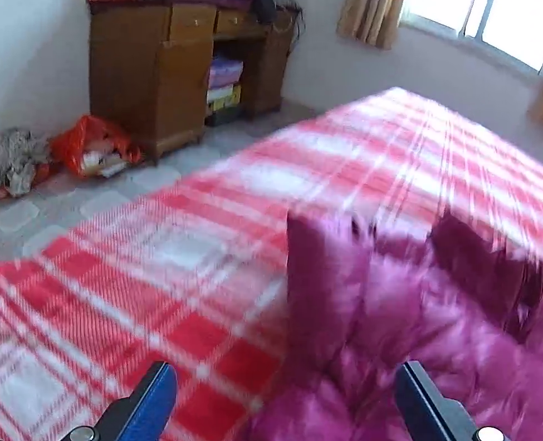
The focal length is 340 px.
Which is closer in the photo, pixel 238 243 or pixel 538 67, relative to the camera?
pixel 238 243

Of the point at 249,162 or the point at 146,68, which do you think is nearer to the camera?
the point at 249,162

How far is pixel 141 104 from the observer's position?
136.3 centimetres

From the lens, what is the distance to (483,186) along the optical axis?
0.530 meters

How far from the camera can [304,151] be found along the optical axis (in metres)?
0.459

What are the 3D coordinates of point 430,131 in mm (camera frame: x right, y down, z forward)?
(368, -220, 721)

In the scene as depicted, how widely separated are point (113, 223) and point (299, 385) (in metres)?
0.210

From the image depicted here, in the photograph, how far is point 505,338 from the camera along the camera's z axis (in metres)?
0.226

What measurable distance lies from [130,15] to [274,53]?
930 millimetres

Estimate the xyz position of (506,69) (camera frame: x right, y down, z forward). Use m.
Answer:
(1.279, -0.913, 1.439)

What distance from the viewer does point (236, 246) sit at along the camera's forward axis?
27.2 centimetres

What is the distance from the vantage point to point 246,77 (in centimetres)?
187.5

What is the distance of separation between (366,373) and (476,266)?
18.1 cm

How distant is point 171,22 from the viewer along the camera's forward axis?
1.140m

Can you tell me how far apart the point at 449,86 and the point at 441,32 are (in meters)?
0.334

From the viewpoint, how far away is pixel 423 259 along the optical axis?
10.71 inches

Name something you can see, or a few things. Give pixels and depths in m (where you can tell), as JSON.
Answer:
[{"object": "jacket", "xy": [392, 364]}, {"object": "orange bag", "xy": [94, 147], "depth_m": 1.328}, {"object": "wooden desk", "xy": [169, 69], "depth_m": 1.279}]

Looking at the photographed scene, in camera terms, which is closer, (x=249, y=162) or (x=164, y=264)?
(x=164, y=264)
